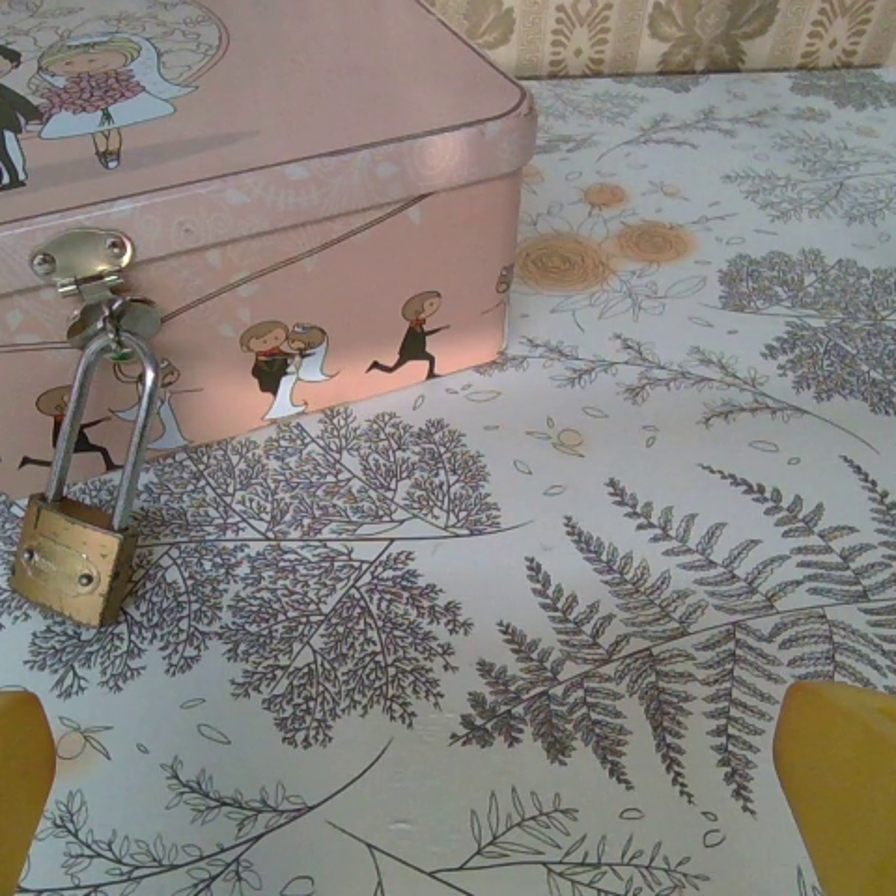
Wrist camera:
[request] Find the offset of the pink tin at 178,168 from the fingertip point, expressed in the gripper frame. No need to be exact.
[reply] Should be 5 centimeters to the left, 6 centimeters up and 12 centimeters forward.
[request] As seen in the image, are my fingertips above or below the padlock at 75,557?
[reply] The fingertips appear below the padlock at 75,557 in the image.
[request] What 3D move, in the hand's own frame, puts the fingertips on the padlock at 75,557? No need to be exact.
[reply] The hand-frame displacement from the fingertips to the padlock at 75,557 is 8 centimeters to the left, 3 centimeters down and 8 centimeters forward.
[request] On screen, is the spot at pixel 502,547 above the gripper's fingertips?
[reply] Yes.
